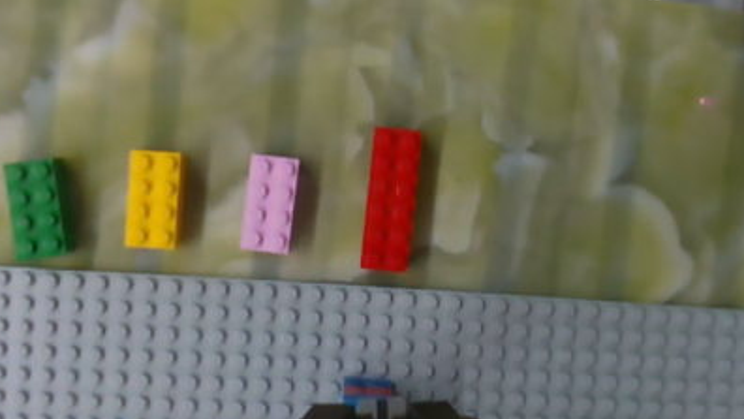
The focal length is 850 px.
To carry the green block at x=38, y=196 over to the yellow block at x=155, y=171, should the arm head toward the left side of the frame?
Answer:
no
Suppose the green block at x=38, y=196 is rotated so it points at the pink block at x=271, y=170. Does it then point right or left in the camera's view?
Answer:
right
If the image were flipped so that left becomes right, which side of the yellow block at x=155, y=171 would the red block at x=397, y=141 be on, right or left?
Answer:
left
